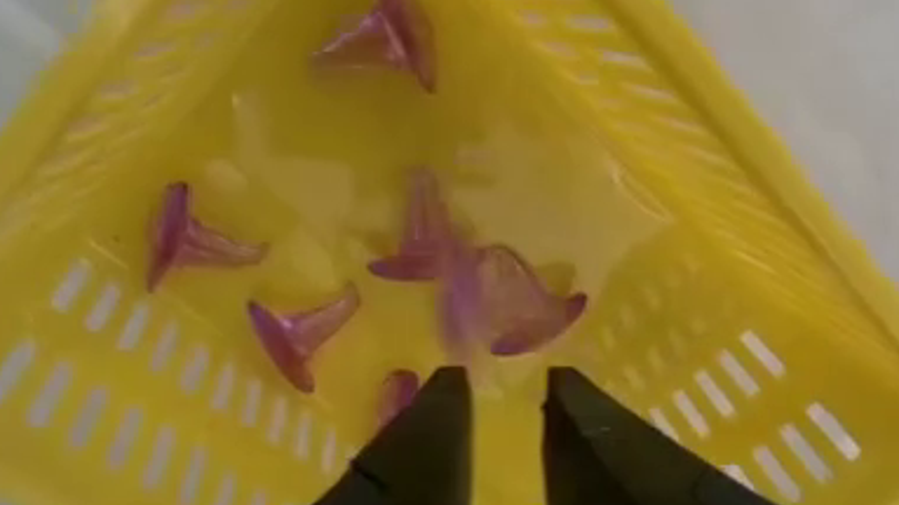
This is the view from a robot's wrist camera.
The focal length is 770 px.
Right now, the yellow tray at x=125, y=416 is 7.3 centimeters from the gripper tips.
